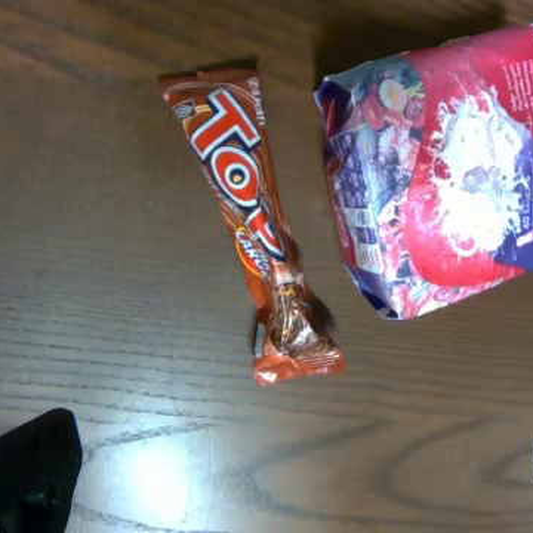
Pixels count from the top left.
How far sideways, vertically and forward or back is the orange packet located at (212, 98) from the tool tip? (Unit: centimeters)
4.6 centimeters left, then 4.3 centimeters up, then 17.5 centimeters forward
